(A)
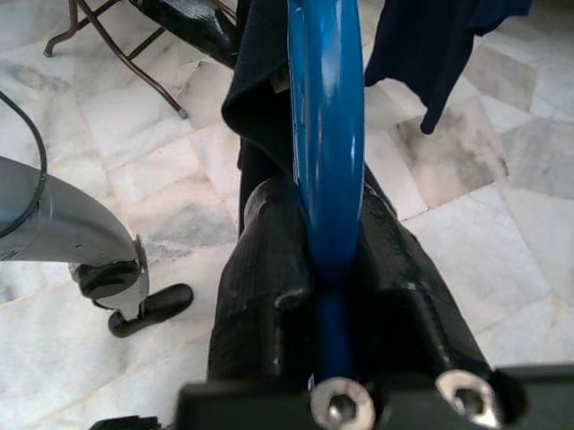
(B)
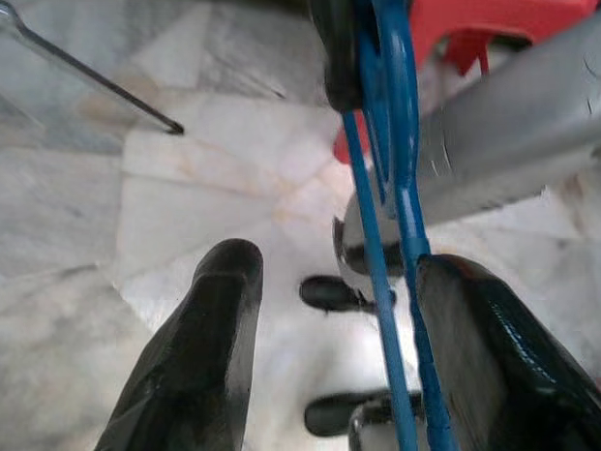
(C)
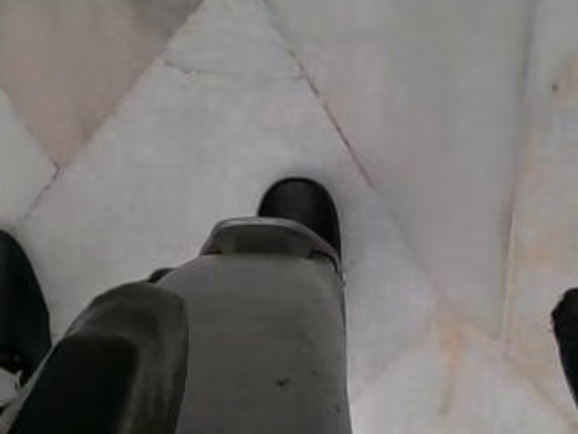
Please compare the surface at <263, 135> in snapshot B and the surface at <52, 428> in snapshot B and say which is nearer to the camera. the surface at <52, 428> in snapshot B
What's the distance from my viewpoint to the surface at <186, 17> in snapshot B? about 0.998 m
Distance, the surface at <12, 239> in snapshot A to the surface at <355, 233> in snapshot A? about 0.354 m
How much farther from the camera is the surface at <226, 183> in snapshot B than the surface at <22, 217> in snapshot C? 0.219 m
